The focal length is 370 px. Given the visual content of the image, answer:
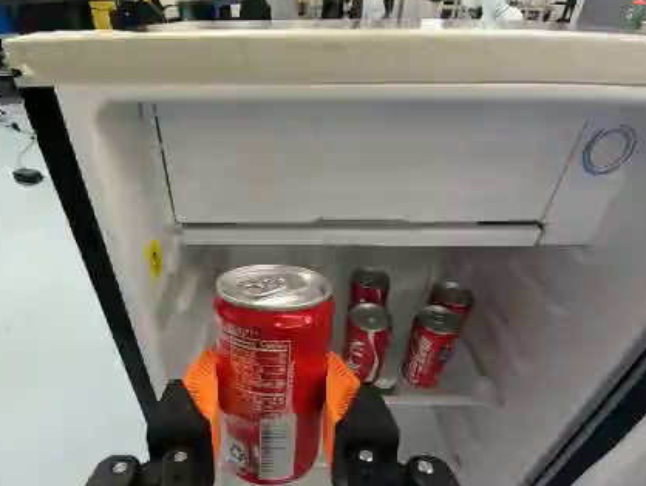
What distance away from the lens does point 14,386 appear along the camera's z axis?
85.5cm

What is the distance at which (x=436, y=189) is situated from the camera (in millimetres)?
339

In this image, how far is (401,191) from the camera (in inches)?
13.23

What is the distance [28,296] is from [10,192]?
1.264 metres

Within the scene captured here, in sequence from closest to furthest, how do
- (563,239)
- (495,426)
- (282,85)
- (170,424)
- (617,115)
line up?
1. (170,424)
2. (282,85)
3. (617,115)
4. (563,239)
5. (495,426)

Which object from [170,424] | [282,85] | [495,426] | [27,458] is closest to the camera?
[170,424]

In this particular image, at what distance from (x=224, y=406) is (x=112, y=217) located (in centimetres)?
15.8

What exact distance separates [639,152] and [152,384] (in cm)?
45.8

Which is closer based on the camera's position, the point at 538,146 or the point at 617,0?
the point at 538,146

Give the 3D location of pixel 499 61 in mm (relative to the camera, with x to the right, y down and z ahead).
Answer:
(88, -90, 217)

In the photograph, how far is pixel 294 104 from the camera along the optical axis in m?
0.288

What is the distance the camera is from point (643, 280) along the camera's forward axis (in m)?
0.325

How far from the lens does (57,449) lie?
71.1 cm

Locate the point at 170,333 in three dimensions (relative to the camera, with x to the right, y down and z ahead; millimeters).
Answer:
(-149, 88, 338)

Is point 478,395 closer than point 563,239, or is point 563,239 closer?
point 563,239

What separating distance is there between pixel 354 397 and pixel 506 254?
422mm

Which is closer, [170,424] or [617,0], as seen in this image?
[170,424]

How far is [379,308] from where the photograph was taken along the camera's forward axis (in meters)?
0.488

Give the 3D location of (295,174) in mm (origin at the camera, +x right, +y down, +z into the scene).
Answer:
(-24, -55, 317)

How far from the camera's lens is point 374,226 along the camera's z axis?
0.365 metres

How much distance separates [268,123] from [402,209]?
0.138 metres

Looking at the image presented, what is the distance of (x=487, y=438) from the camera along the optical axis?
1.675 feet

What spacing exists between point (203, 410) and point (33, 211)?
2273mm
